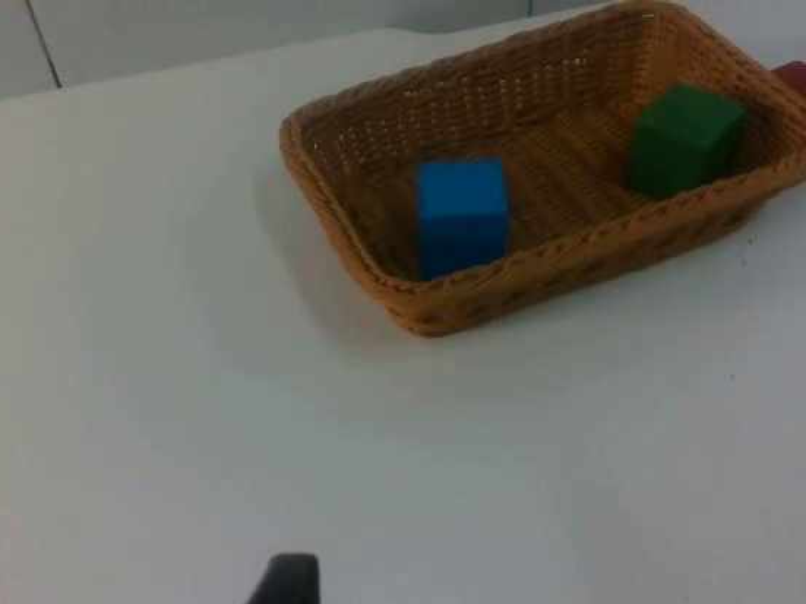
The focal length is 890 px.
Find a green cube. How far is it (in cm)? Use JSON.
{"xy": [686, 138], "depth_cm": 52.3}
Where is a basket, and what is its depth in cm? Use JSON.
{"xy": [454, 300], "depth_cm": 46.5}
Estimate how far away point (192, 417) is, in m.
0.501
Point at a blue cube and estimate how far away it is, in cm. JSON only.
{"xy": [462, 214], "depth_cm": 49.9}
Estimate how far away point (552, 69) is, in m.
0.611
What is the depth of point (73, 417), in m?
0.507
